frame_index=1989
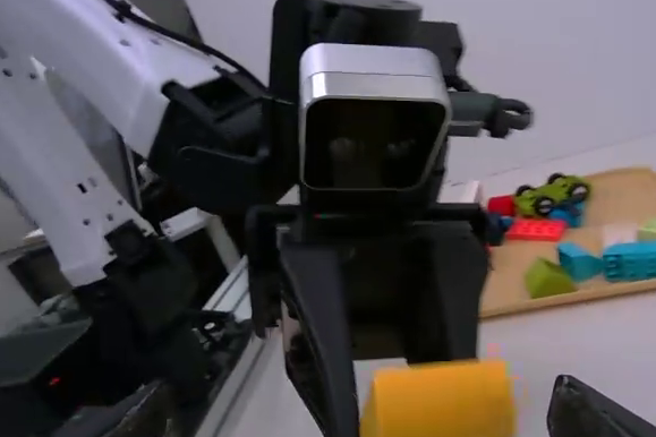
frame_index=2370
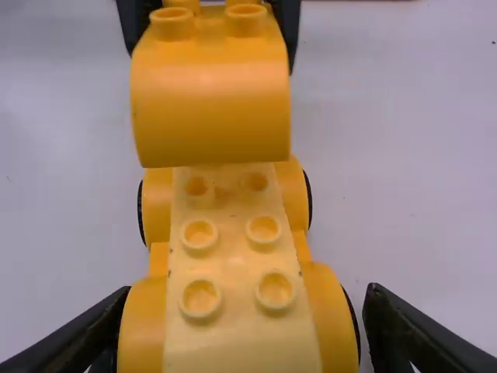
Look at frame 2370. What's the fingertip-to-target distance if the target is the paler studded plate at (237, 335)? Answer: The gap is 0.039 m.
